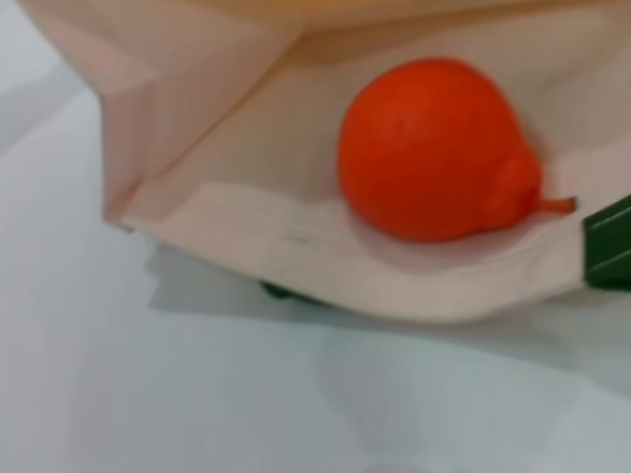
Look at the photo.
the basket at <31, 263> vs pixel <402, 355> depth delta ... can't see any basket
the bag at <191, 75> camera range ... 32.6 centimetres
depth at pixel <201, 213> ... 32.4 centimetres
